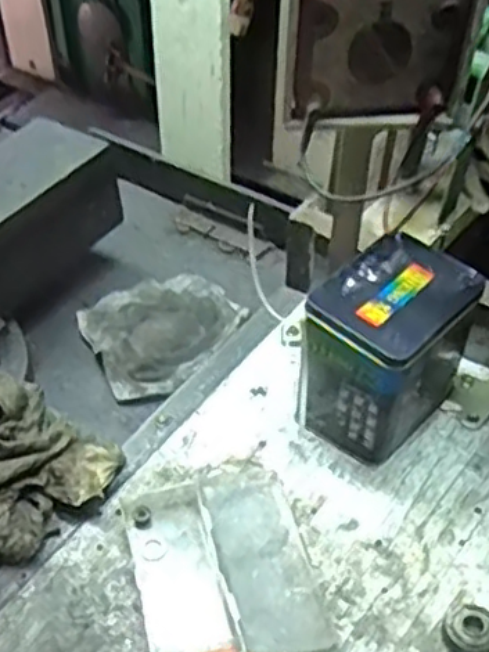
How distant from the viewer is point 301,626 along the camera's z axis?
1.897ft

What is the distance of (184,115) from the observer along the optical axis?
1091mm

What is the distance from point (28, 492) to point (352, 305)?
0.995 ft

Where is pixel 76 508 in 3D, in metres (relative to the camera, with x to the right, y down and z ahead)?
(-0.143, 0.156, 0.651)

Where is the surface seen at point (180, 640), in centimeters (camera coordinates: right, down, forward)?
(-4.6, 23.5, 55.9)

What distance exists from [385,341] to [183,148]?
0.590 metres

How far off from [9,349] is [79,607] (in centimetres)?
31.2

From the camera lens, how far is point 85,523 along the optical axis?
64.8cm

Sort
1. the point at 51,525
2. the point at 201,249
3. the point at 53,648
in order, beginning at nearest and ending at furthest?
the point at 53,648 < the point at 51,525 < the point at 201,249

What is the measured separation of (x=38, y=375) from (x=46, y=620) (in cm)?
30.9

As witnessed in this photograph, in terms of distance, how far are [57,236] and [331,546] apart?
0.434 metres

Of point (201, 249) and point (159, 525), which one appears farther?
point (201, 249)

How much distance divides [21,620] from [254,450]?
25.3 cm

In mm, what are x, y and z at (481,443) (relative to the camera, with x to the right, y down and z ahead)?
(204, 107, 713)

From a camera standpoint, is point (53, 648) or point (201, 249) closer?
point (53, 648)

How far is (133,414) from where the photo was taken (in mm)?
785

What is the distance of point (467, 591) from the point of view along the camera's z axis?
60.6 centimetres

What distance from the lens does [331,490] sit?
67.8cm

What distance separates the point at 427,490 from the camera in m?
0.676

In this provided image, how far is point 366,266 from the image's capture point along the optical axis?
0.672m

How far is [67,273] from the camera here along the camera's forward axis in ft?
2.976

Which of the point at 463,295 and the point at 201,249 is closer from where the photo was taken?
the point at 463,295

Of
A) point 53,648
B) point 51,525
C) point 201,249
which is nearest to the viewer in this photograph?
point 53,648
